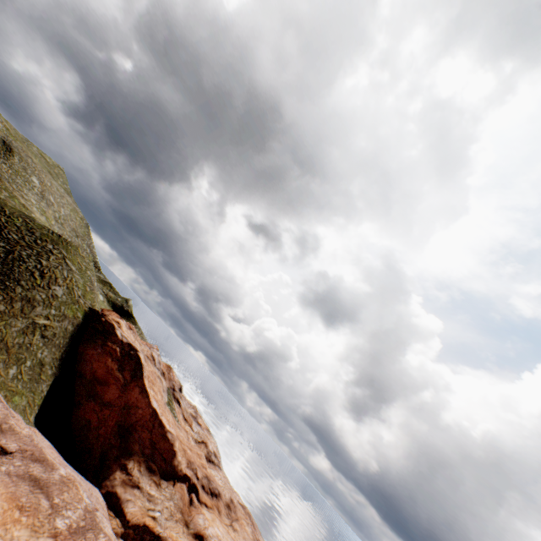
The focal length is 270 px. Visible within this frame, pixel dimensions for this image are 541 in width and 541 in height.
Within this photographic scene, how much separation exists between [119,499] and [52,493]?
40.1 ft

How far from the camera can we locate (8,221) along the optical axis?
3288cm

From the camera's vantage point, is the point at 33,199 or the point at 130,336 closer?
the point at 130,336

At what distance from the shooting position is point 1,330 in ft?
83.3

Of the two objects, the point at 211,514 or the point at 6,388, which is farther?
the point at 211,514

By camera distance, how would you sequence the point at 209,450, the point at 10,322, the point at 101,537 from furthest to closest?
the point at 209,450, the point at 10,322, the point at 101,537

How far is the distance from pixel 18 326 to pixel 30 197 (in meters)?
35.5

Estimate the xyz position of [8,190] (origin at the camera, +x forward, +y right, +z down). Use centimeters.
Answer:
(4191, -4053, -1238)

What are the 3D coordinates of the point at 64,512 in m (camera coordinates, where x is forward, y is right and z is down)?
(17.70, -13.47, 15.85)

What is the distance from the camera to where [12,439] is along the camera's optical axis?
19109mm

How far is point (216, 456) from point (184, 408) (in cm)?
1089

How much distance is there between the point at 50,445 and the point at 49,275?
1842 cm

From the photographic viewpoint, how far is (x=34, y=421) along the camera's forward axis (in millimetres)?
25531

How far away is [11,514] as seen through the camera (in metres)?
15.6

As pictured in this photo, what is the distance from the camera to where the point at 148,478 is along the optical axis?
3133 cm

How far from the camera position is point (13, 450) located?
18.5m

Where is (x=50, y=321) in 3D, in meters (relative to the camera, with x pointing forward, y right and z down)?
(30.62, -24.93, 5.79)

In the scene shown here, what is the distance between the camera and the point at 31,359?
90.0 ft

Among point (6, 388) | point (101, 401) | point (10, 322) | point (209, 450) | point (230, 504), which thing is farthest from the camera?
point (209, 450)

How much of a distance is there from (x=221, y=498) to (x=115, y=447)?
19236mm

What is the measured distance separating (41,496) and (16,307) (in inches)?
732

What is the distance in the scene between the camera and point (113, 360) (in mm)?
34906

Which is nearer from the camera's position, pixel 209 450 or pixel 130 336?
pixel 130 336
